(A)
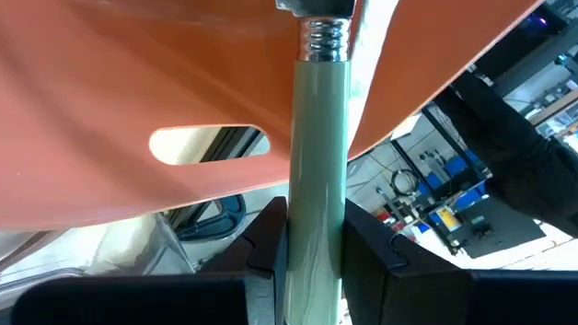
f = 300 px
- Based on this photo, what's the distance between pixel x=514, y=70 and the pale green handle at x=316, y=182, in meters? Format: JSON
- {"answer_m": 2.327}
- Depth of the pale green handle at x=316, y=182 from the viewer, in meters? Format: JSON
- {"answer_m": 0.082}
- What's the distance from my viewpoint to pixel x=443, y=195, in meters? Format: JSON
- {"answer_m": 2.747}
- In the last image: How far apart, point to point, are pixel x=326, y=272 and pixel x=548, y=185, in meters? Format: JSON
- {"answer_m": 2.154}
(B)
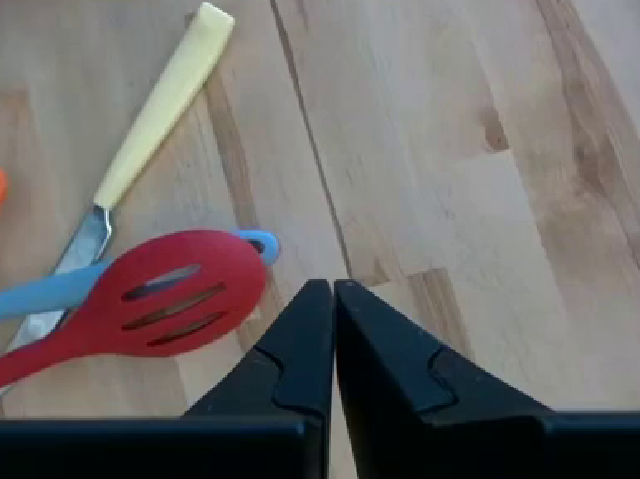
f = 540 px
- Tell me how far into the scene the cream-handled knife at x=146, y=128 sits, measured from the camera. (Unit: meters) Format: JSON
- {"answer_m": 0.259}
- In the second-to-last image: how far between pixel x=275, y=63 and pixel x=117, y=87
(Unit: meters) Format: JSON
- {"answer_m": 0.068}
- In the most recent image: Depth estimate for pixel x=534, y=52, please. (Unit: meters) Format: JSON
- {"answer_m": 0.254}
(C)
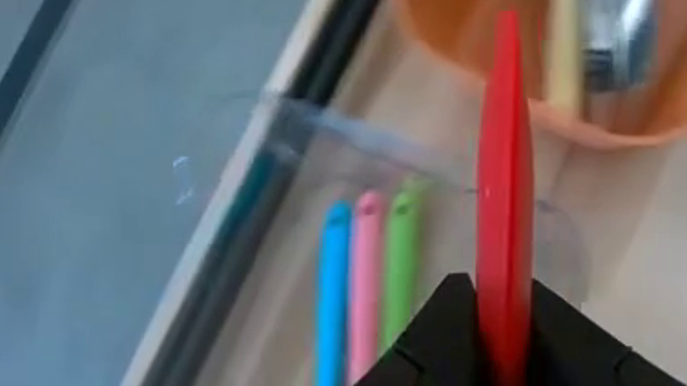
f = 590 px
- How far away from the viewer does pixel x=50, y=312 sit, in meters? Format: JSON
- {"answer_m": 1.119}
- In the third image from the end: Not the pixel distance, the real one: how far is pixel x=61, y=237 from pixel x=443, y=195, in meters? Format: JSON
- {"answer_m": 2.993}
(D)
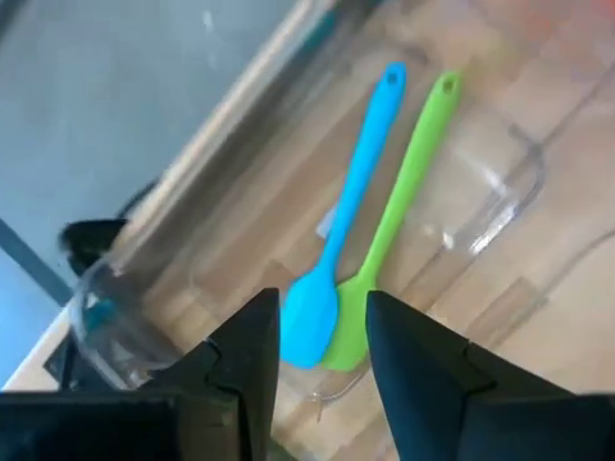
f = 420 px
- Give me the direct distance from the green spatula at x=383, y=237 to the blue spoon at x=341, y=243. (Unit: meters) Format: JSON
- {"answer_m": 0.028}
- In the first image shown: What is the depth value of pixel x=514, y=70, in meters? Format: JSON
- {"answer_m": 1.851}
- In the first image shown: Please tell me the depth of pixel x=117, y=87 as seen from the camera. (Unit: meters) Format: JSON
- {"answer_m": 0.089}
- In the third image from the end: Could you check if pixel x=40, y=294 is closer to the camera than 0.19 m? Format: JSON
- {"answer": false}
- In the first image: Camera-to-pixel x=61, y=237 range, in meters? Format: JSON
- {"answer_m": 0.220}
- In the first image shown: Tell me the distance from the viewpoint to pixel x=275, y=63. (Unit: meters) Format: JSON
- {"answer_m": 0.134}
